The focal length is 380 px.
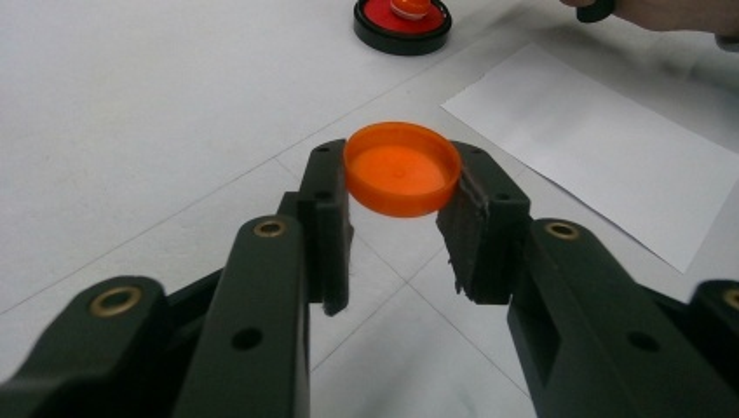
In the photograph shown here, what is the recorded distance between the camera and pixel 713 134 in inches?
9.25

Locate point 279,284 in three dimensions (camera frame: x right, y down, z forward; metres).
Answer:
(-0.015, 0.013, 0.063)

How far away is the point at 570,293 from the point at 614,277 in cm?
1.0

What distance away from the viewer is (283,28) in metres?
0.262

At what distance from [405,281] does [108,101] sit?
0.187 metres

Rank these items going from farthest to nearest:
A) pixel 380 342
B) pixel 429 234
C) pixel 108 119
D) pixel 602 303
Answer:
pixel 108 119 → pixel 429 234 → pixel 380 342 → pixel 602 303

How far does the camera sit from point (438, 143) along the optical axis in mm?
109

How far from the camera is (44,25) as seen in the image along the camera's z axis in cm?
23.9

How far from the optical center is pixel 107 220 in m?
0.164

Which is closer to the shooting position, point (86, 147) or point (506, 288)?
point (506, 288)

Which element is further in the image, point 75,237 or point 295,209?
point 75,237

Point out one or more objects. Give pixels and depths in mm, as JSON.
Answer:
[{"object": "orange cap", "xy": [401, 169], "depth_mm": 106}]

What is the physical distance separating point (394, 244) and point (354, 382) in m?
0.060

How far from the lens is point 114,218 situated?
0.165 m

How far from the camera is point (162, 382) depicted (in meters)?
0.061

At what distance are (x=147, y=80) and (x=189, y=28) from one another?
0.058 metres

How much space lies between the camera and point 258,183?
0.600ft

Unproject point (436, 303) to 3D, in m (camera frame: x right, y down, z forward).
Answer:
(0.027, 0.039, 0.155)
